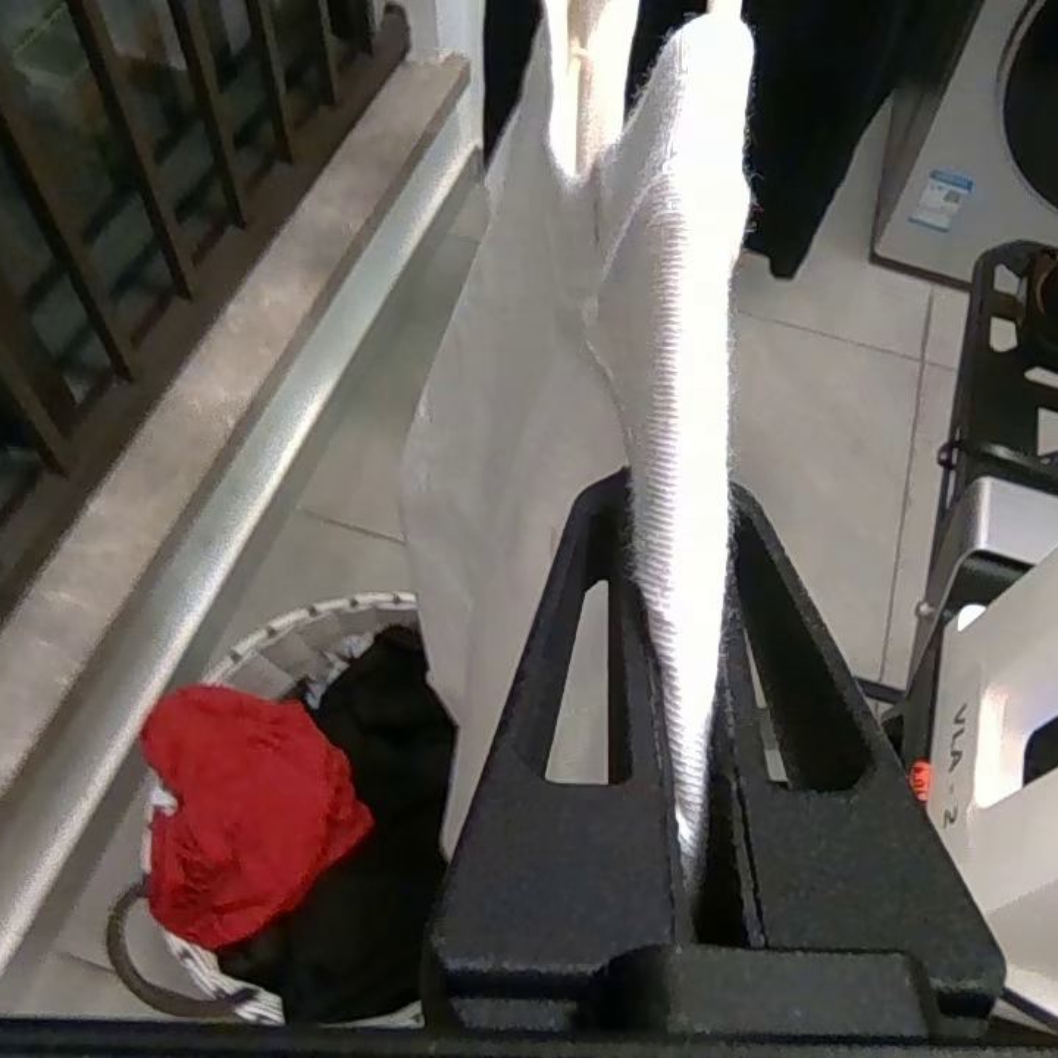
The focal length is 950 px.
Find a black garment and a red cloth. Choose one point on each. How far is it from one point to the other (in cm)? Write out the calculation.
Black garment: pixel (337, 957), depth ~ 73.2 cm
Red cloth: pixel (272, 817), depth ~ 76.3 cm
Offset in the image plane ~ 11.6 cm
Depth offset = 76.3 - 73.2 = 3.1 cm
Distance = sqrt(offset in the image plane**2 + depth offset**2) = sqrt(11.6**2 + 3.1**2) = 12.0 cm
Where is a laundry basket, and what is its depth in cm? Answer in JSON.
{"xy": [291, 656], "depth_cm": 90.2}
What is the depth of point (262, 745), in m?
0.781
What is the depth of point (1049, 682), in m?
0.419
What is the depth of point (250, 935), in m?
0.752
